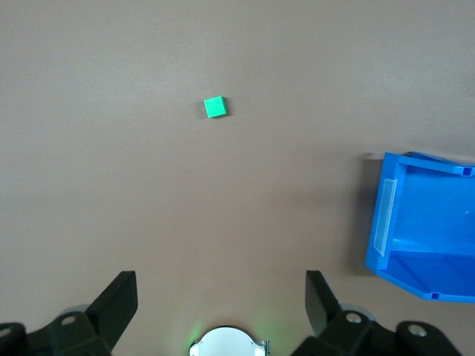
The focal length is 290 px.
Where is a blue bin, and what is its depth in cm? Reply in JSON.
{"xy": [421, 248], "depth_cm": 62.5}
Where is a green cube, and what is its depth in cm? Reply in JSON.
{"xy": [215, 105], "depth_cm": 54.8}
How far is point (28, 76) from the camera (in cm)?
57.9
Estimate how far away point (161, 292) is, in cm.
68.5
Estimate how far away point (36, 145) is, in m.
0.613
